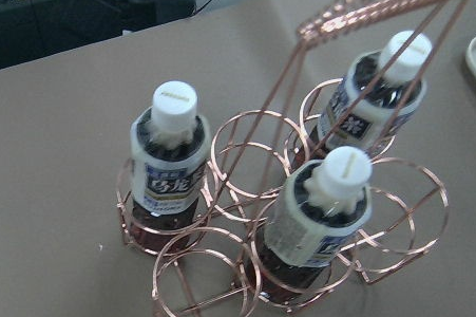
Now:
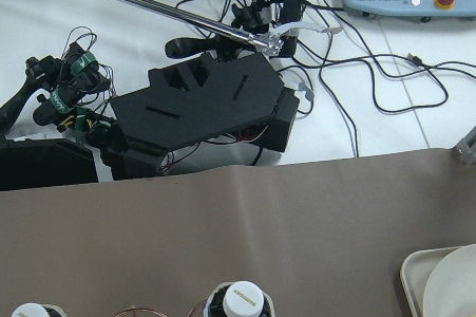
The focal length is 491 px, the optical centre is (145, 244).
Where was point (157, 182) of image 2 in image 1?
[196, 20]
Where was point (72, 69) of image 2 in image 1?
out of view
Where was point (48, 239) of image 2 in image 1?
[96, 99]
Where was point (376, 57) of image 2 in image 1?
out of view
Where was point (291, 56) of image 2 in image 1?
out of view
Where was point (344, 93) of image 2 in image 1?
out of view
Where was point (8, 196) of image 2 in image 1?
[38, 64]
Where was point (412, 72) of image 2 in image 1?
out of view
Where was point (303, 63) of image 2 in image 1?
out of view
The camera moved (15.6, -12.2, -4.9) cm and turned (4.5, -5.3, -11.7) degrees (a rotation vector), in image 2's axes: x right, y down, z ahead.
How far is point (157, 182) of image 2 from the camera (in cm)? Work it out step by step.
Match in image 1: (196, 20)
Lens distortion: small
Without the rotation = (196, 20) rotated by (-4.5, 5.3, 11.7) degrees = (280, 80)
Shift in x = 280 − 157 = 123 px
Pixels from centre = 280 − 145 = 135 px
Depth = (focal length × move right − pixels from centre × move ahead) / shift = (491 × 15.6 − 135 × (-4.9)) / 123 = (7659.6 − (-661.5)) / 123 = 8321.1 / 123 = 67.7 cm
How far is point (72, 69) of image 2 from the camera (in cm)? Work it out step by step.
Match in image 1: out of view, so can't triangulate
Depth ≈ 76.2 cm
